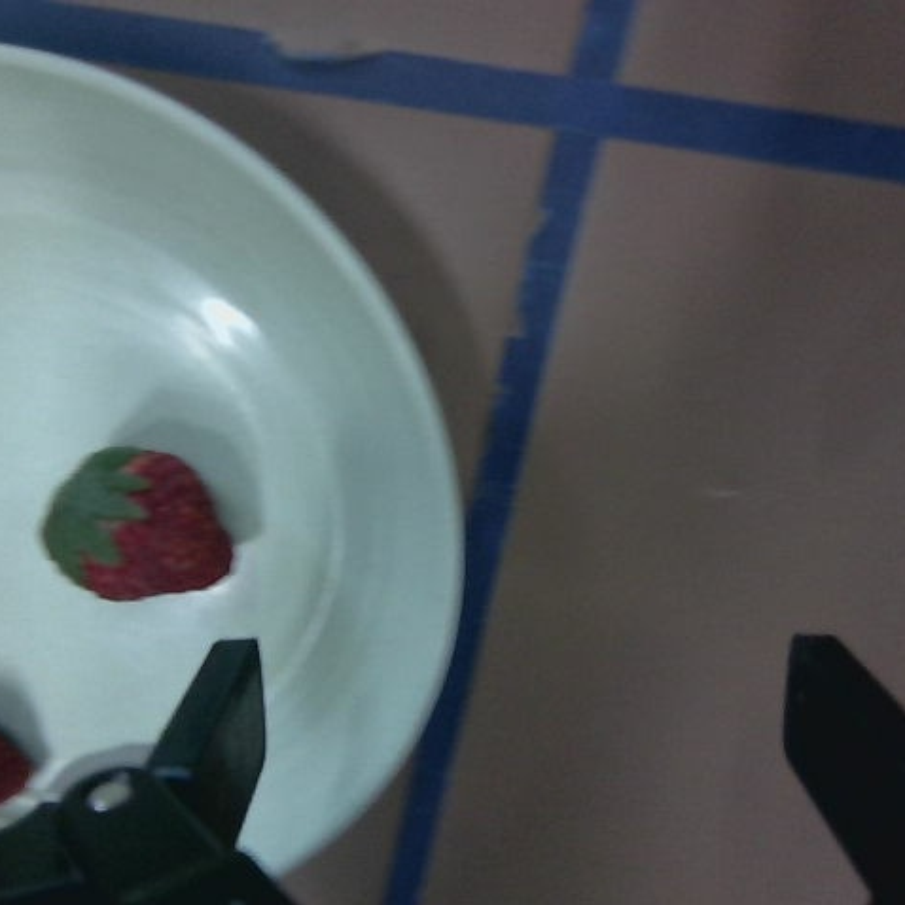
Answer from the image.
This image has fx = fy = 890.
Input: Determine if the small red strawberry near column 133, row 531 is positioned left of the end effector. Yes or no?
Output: Yes.
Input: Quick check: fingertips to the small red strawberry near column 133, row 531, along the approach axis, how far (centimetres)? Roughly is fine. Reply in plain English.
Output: Along where the gripper points, the separation between its tips and the small red strawberry near column 133, row 531 is 3cm.
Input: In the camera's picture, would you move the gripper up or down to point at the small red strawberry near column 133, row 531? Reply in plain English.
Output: Pointing the TCP at the small red strawberry near column 133, row 531 means moving it in the image up.
